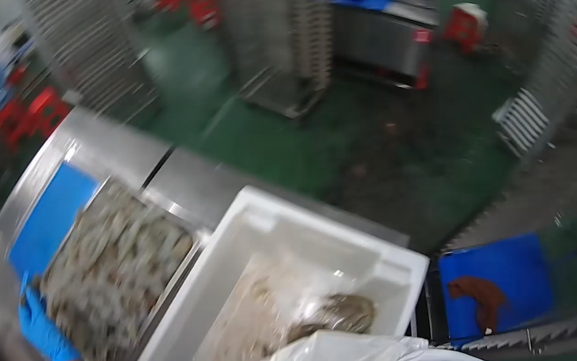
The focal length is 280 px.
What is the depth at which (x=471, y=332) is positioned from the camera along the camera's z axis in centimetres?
66.7

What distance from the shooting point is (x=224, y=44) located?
85.71 inches

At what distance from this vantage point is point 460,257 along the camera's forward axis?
80.7cm

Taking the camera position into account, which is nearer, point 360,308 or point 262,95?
point 360,308

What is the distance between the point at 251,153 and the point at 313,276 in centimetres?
131.9

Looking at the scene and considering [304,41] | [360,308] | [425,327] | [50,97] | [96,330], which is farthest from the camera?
[50,97]

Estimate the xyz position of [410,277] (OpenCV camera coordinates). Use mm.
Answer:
(226, 180, 463)

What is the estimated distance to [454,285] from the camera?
2.505ft

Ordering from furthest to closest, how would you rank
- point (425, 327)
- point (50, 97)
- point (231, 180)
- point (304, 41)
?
point (50, 97)
point (304, 41)
point (425, 327)
point (231, 180)

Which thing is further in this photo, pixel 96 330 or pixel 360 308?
pixel 360 308

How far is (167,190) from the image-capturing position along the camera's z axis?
0.831 meters

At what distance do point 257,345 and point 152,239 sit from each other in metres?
0.340

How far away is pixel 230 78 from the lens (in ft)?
6.780

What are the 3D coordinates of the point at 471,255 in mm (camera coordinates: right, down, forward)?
(629, 263, 794)

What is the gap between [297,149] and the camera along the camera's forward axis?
1912mm

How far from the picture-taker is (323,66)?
5.733 feet

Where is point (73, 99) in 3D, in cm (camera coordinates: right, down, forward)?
(-162.1, -60.0, 160.2)

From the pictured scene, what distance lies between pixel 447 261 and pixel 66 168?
4.611 feet

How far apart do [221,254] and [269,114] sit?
1558mm

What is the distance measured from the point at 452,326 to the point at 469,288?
0.137 metres

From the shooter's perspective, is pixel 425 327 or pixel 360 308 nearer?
pixel 360 308

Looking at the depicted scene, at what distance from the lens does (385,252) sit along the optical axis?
0.497 m

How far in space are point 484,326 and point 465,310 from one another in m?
0.110
